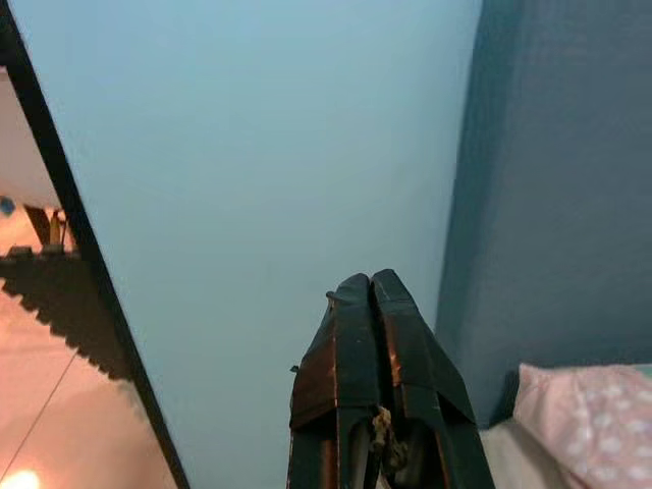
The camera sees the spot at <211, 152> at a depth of 427 millimetres.
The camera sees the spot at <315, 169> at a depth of 447 millimetres.
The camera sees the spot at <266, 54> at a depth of 382 millimetres.
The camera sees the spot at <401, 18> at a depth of 377 millimetres.
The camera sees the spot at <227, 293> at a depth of 523 millimetres.
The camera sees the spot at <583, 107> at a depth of 347 millimetres.
